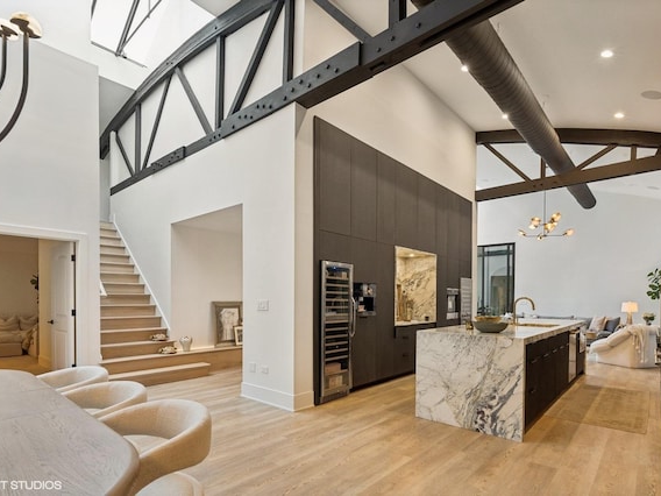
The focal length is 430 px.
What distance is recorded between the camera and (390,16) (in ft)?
12.7

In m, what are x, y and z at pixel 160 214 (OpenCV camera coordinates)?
(-2.92, -0.57, 7.47)

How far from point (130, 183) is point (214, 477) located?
6.96m

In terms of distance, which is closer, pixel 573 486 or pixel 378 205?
pixel 573 486

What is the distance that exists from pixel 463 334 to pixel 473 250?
5.11 m

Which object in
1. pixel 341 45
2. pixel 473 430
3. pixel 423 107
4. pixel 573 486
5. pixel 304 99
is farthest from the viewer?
pixel 423 107

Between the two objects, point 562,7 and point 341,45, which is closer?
point 562,7

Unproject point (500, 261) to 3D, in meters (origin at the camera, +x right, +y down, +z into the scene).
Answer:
(5.38, 0.42, 13.55)

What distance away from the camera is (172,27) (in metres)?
8.53

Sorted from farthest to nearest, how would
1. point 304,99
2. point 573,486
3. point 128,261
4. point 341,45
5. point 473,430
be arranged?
point 128,261 > point 341,45 > point 304,99 > point 473,430 > point 573,486

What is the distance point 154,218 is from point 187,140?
1.57m

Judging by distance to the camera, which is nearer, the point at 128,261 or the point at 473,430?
the point at 473,430

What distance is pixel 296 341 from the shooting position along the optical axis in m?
4.75

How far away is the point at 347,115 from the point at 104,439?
4.85 metres

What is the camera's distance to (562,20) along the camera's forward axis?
4.46m

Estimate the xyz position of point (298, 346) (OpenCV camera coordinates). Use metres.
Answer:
(-0.35, 1.08, 4.77)

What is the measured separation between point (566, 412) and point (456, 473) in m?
2.26

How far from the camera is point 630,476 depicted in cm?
304

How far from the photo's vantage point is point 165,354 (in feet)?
21.4

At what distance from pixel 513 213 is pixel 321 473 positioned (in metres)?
11.9

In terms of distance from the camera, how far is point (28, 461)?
1208mm

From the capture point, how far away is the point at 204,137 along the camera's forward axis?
21.1ft

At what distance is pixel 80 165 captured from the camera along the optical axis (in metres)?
5.89
